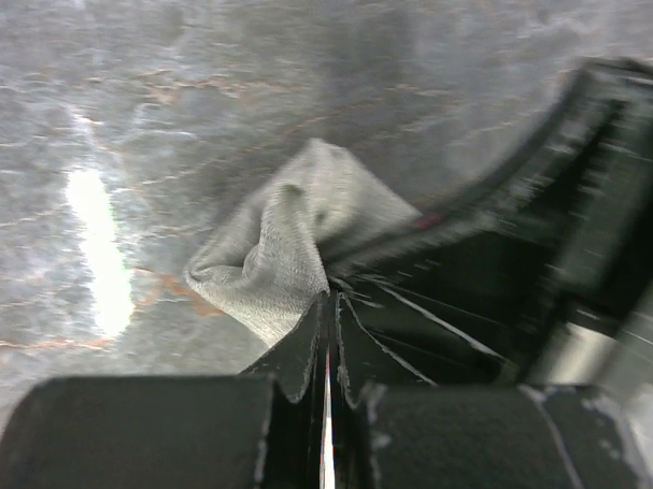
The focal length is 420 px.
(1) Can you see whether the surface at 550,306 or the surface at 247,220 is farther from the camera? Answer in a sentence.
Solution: The farther one is the surface at 247,220.
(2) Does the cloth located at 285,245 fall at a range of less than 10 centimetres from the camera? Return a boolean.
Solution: False
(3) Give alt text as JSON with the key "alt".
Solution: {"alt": "Black gripper fingers at a piece of grey cloth above a grey, veined surface"}
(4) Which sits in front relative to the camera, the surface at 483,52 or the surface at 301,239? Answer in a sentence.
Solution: That would be the surface at 301,239.
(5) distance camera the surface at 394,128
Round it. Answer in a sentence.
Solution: It's 17 centimetres away.
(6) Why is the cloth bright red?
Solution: The cloth isn't red; it's a light grey.
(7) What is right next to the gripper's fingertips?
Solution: A piece of grey cloth
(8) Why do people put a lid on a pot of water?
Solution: A lid traps heat, so the water boils sooner.
